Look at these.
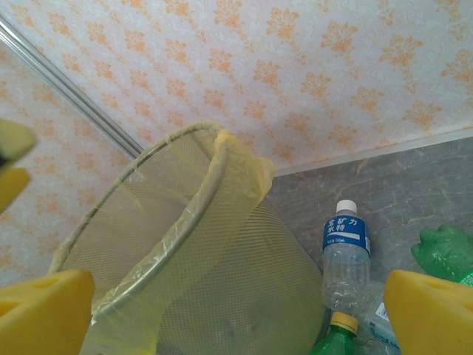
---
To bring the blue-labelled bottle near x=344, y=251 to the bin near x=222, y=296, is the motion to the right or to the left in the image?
left
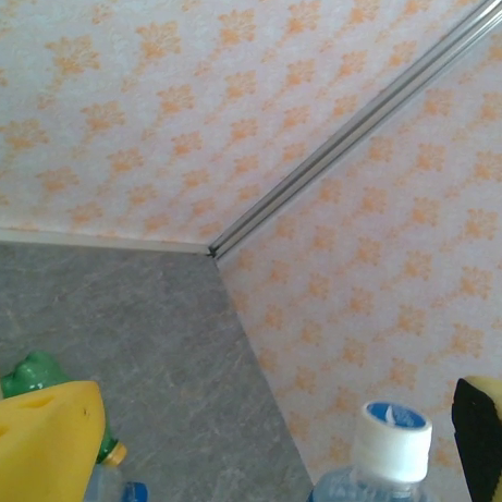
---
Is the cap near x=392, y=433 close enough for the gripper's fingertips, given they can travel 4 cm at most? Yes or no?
No
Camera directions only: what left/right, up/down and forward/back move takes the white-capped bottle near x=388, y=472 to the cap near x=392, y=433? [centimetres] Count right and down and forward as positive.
(0.2, -1.5, 0.0)
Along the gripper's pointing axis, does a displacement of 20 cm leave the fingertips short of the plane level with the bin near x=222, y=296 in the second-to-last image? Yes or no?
No
